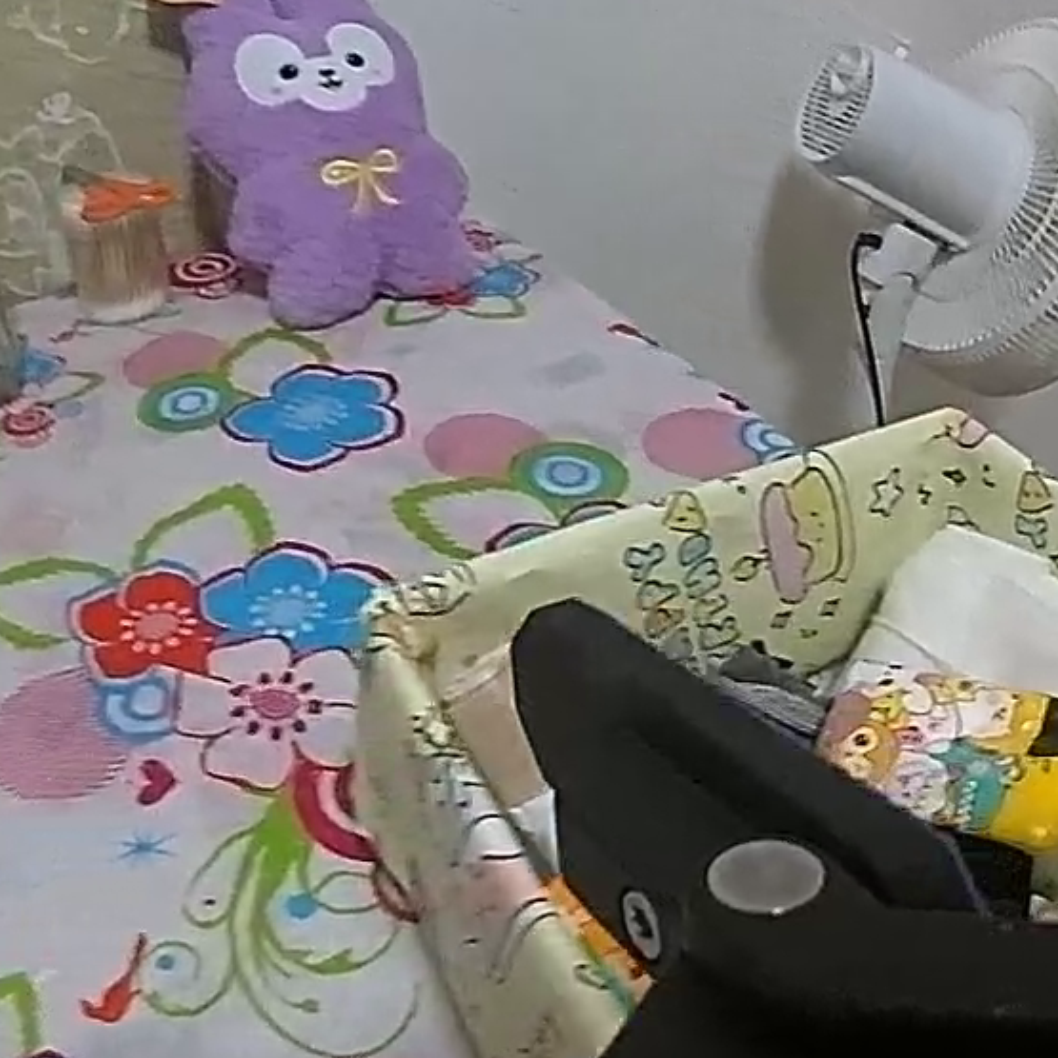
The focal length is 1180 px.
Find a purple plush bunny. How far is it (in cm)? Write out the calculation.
Location: (305, 98)
Edges: (232, 177), (425, 105)
Size in the image = √((425 - 232)² + (177 - 105)²) = 206 px
Real size ≈ 11.6 cm
Distance from the camera = focal length × real size / size in the image = 1180 × 11.6 / 206 = 66.4 cm
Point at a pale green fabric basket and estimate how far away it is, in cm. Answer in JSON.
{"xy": [782, 553], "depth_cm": 31.1}
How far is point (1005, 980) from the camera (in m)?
0.050
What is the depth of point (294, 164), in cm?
60.6
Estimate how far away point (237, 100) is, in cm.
61.4
